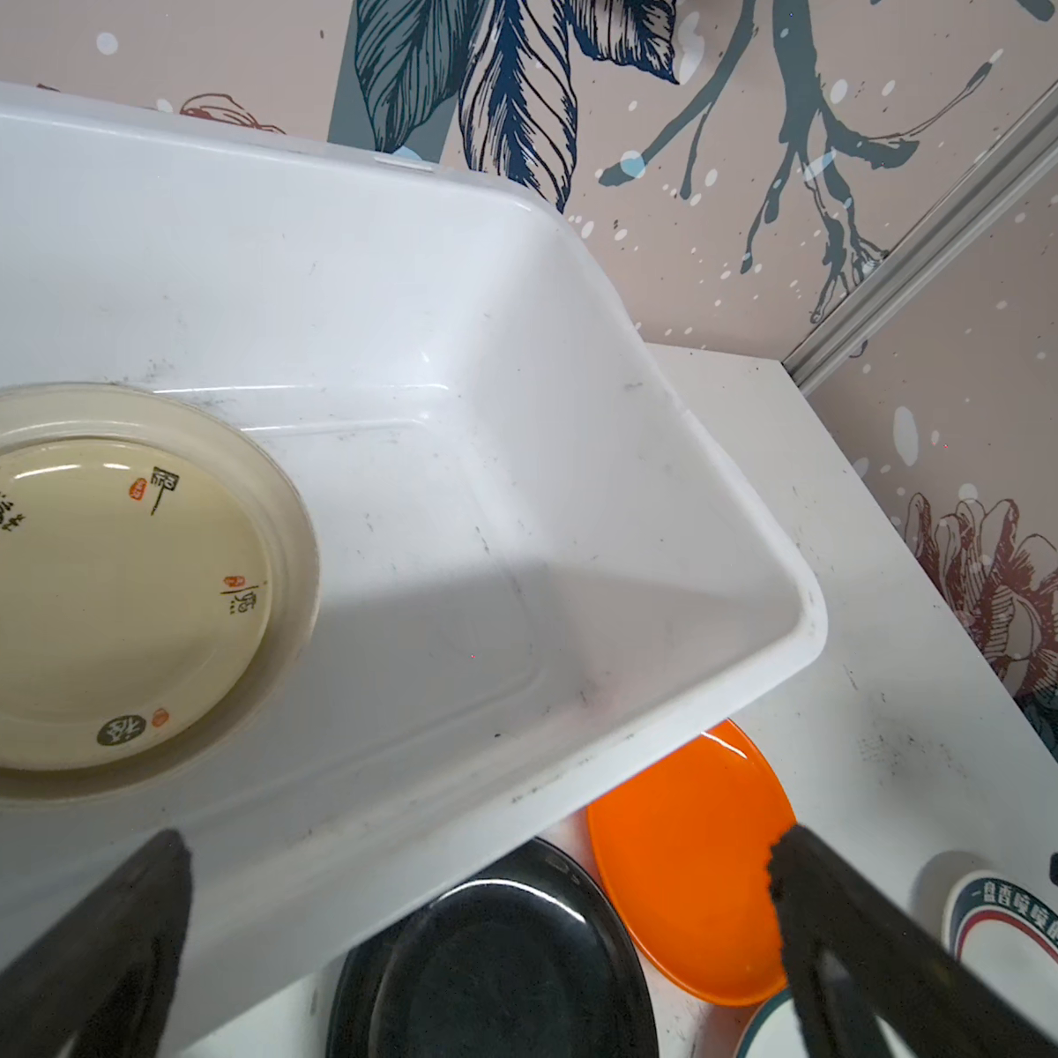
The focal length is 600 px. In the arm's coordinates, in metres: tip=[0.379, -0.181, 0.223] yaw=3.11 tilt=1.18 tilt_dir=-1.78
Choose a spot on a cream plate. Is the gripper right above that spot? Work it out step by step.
Cream plate: pixel (66, 596)
Where the gripper would land: (366, 917)
Offset right in the picture ≈ -0.119 m
Offset up in the picture ≈ 0.127 m
Picture right, in the arm's axes = (cos(yaw), sin(yaw)) = (cos(3.11), sin(3.11)) = (-1.000, 0.032)
Picture up, in the arm's axes = (-sin(yaw), cos(yaw)) = (-0.032, -1.000)
Move = offset right * picture right + offset up * picture up = -0.119 * (-1.000, 0.032) + 0.127 * (-0.032, -1.000) = (0.115, -0.131) m
Goal = tip + move = (0.379, -0.181) + (0.115, -0.131) = (0.494, -0.312) m
Distance to move = sqrt(0.115^2 + (-0.131)^2) = 0.174 m
Lined up (within 0.02 m)? 0.174 >= 0.02, so no
